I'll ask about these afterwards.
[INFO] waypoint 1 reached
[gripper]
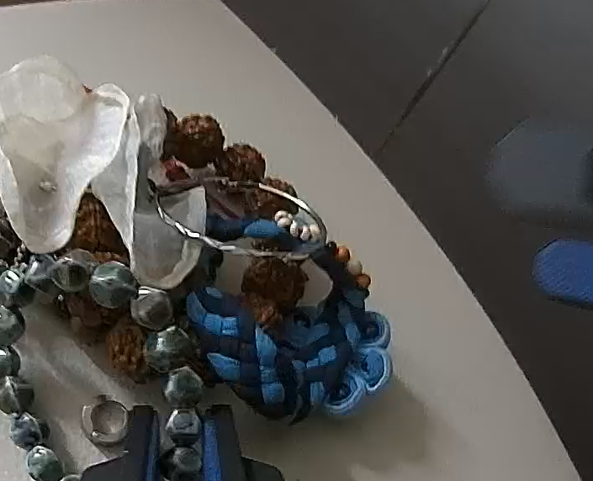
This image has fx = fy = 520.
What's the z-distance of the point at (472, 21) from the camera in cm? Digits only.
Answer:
51.6
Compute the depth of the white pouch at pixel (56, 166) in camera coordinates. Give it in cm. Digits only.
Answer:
11.6
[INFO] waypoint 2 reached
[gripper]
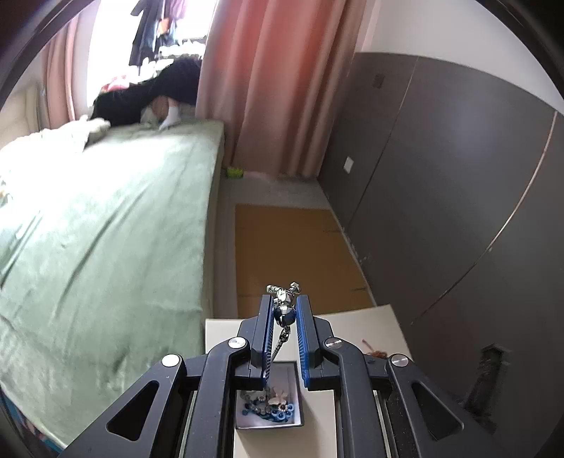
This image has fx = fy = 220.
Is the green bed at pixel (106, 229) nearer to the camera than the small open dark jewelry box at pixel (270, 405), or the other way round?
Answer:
small open dark jewelry box
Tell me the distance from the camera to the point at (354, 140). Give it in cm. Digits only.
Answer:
122.1
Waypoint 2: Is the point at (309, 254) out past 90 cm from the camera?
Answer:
yes
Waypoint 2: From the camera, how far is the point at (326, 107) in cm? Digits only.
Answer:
128.0
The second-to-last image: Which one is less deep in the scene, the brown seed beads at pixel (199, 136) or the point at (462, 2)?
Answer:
brown seed beads at pixel (199, 136)
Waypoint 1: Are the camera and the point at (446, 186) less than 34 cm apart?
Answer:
no
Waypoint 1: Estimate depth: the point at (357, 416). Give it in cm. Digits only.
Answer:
15.2
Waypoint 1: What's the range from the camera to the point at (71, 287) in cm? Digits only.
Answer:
10.9
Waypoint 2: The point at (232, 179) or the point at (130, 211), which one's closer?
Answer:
point at (130, 211)
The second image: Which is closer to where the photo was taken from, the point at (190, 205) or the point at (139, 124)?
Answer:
point at (190, 205)
